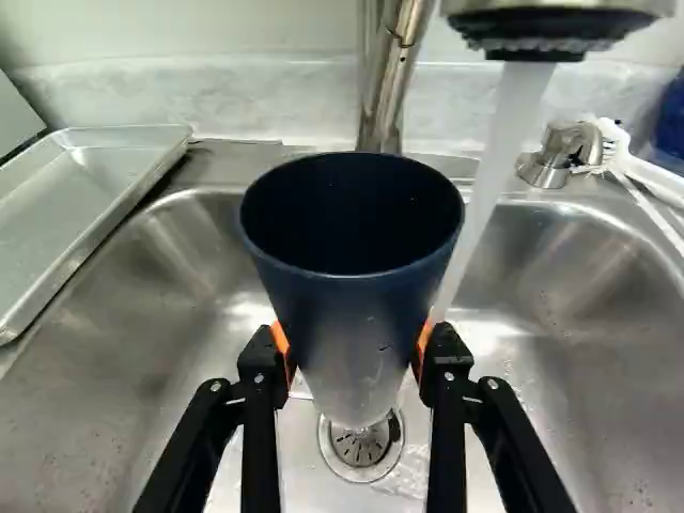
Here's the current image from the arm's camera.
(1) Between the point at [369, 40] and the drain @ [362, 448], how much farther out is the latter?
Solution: ~0.112 m
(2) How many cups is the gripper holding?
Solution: Just one cup
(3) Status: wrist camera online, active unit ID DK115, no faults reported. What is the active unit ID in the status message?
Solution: DK115
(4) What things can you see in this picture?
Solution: I can see a dark blue cup held by a gripper, a sink with a drain, a running faucet and a tray.
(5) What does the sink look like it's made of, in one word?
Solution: Metal
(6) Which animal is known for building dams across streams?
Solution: The beaver
